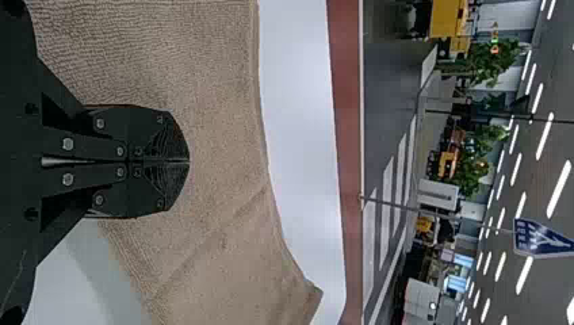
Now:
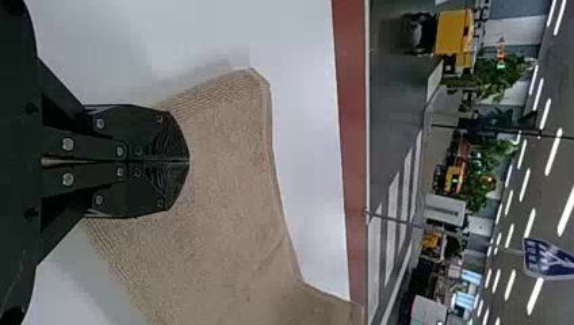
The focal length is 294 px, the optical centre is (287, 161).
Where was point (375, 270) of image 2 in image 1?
[370, 253]
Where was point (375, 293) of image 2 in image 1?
[370, 275]
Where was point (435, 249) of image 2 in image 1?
[428, 234]
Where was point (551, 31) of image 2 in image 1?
[545, 16]
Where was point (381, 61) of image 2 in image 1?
[375, 45]
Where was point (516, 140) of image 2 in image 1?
[508, 125]
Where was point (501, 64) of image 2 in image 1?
[495, 49]
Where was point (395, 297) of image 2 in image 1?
[390, 279]
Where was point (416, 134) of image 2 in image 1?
[410, 119]
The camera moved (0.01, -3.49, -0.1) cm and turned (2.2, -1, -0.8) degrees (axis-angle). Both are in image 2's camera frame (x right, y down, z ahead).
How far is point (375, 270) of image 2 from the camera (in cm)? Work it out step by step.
In image 1: (370, 253)
Lens distortion: small
Corrected for the turn = (370, 253) rotated by (-2.2, 1, 0.8) degrees = (375, 267)
Parallax in y = 267 − 270 = -3 px, too small to triangulate
Estimated depth ≈ 464.0 cm
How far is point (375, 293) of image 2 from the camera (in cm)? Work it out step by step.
In image 1: (370, 275)
Lens distortion: small
Corrected for the turn = (370, 275) rotated by (-2.2, 1, 0.8) degrees = (375, 290)
Parallax in y = 290 − 293 = -3 px, too small to triangulate
Estimated depth ≈ 491.3 cm
